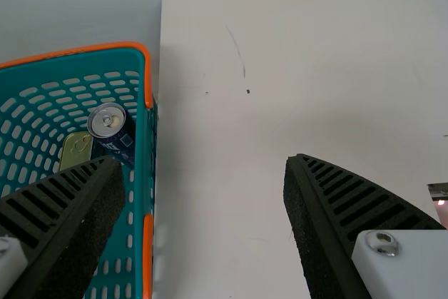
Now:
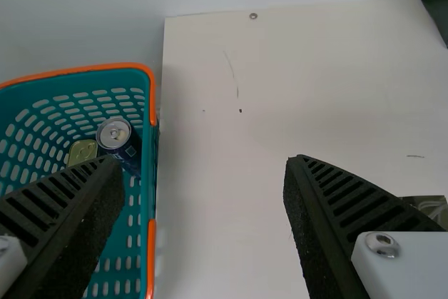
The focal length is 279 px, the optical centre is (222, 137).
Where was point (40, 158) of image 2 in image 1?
[30, 152]
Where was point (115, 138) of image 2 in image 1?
[109, 125]
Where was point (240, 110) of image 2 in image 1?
[248, 91]
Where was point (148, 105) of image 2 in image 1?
[143, 86]
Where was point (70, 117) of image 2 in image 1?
[63, 107]
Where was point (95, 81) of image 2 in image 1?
[86, 65]
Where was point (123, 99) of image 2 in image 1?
[118, 85]
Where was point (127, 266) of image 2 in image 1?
[127, 268]
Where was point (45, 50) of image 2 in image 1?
[35, 37]
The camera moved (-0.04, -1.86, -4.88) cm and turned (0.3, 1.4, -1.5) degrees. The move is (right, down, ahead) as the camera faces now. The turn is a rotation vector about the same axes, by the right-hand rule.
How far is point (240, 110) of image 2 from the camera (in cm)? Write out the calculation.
Match in image 1: (248, 91)
Lens distortion: small
Without the rotation = (248, 91) rotated by (-0.3, -1.4, 1.5) degrees = (242, 93)
Shift in y = 93 - 110 = -17 px
Pixels from centre = 93 - 137 = -44 px
Depth = (focal length * move down - pixels from centre * move ahead) / shift = (279 * (-1.86) - (-44) * (-4.88)) / (-17) = (-518.94 - 214.72) / (-17) = -733.66 / (-17) = 43.2 cm
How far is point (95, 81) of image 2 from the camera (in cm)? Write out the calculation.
Match in image 1: (86, 65)
Lens distortion: small
Without the rotation = (86, 65) rotated by (-0.3, -1.4, 1.5) degrees = (80, 62)
Shift in y = 62 - 81 = -19 px
Pixels from centre = 62 - 137 = -75 px
Depth = (focal length * move down - pixels from centre * move ahead) / shift = (279 * (-1.86) - (-75) * (-4.88)) / (-19) = (-518.94 - 366) / (-19) = -884.94 / (-19) = 46.6 cm
